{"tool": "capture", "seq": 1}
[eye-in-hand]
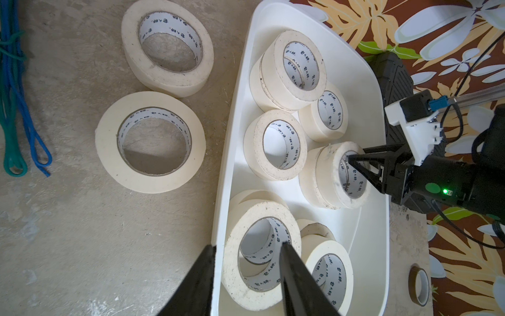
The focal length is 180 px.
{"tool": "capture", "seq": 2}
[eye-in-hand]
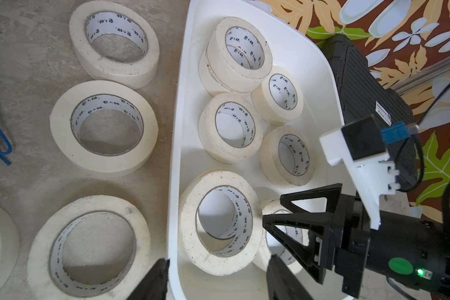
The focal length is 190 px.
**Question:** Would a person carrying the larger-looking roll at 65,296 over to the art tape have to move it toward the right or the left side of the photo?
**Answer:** Right

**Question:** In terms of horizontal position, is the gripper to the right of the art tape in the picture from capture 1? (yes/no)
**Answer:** No

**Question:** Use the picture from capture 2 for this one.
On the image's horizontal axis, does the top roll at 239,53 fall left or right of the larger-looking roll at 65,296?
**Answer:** Right

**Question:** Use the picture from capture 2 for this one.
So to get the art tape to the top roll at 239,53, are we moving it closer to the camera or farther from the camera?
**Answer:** Farther

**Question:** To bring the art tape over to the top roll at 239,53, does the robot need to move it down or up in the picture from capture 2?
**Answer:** Up

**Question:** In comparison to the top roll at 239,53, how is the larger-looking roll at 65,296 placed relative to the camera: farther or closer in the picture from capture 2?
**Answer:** Closer

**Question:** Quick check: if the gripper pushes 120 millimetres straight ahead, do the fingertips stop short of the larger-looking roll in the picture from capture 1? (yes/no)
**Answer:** Yes

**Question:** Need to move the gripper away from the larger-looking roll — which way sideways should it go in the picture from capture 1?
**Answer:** Left

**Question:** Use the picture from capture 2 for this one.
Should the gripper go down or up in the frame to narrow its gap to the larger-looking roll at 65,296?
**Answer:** Down

